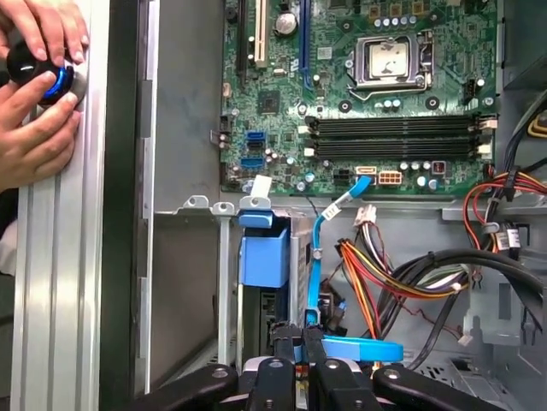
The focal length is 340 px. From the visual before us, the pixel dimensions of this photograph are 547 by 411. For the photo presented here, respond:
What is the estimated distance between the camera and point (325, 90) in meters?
0.321

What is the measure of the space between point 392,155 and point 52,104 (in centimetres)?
36.8

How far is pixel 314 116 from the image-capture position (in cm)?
31.9

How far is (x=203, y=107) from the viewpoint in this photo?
310 mm

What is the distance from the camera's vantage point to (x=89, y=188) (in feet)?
1.305

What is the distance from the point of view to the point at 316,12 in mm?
324

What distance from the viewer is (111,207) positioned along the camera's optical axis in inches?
7.34

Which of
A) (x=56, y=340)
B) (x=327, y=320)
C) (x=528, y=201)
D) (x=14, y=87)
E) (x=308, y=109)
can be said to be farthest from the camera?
(x=56, y=340)

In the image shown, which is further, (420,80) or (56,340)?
(56,340)

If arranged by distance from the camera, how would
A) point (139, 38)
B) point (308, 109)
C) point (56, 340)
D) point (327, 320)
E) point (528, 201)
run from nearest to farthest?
point (139, 38)
point (528, 201)
point (327, 320)
point (308, 109)
point (56, 340)

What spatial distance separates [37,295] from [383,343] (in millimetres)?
423

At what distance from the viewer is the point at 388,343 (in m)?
0.172

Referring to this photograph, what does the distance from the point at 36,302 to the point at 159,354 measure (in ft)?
0.931

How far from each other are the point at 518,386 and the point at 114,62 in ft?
1.146

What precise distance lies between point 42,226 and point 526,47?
526 millimetres

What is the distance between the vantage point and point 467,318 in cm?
25.2

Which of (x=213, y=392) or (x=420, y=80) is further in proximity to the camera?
(x=420, y=80)

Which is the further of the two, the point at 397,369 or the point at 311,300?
the point at 311,300

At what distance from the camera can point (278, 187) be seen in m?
0.329

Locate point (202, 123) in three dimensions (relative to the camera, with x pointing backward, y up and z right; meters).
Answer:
(-0.309, 0.078, -0.064)

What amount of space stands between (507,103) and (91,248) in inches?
17.88

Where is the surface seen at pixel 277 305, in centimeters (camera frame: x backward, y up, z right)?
(-18.8, -5.3, 0.2)

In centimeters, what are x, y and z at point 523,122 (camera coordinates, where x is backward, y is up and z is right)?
(-27.1, 7.0, 20.3)
